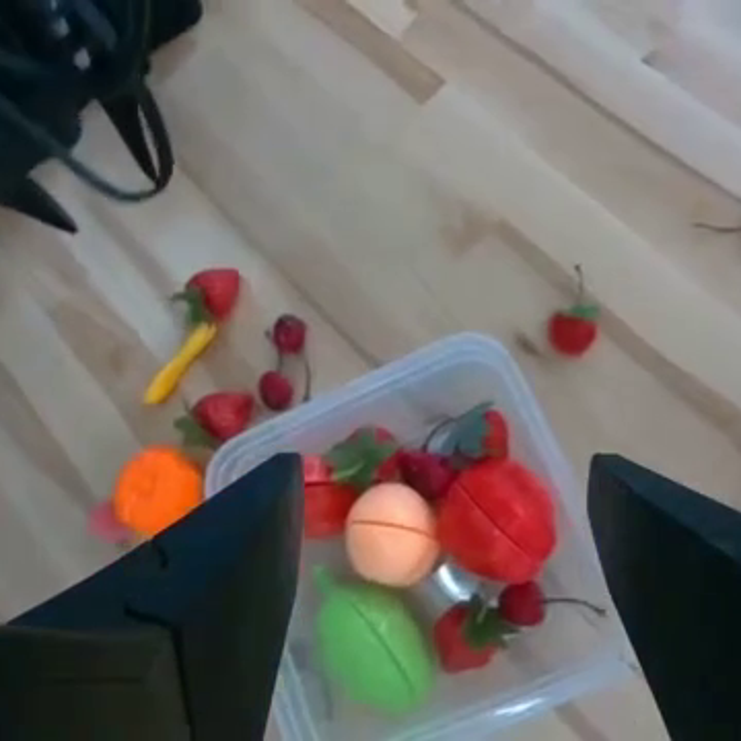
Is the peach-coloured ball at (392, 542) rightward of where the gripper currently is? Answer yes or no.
no
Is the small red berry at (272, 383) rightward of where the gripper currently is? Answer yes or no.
no
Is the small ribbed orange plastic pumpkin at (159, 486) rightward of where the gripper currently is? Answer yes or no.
no
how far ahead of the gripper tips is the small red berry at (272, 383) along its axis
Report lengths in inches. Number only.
11.0
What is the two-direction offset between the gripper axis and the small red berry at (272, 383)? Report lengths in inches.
left by 3.4 / down by 3.7
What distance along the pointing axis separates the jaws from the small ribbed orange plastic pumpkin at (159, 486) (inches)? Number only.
9.3
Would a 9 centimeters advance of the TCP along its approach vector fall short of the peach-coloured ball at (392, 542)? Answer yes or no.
yes
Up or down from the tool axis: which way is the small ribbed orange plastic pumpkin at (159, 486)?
down
